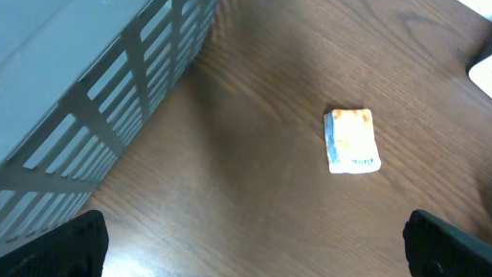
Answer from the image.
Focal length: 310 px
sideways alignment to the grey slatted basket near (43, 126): Left by 8 centimetres.
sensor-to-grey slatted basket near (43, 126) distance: 12 centimetres.
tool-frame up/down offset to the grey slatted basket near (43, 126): Up by 2 centimetres.
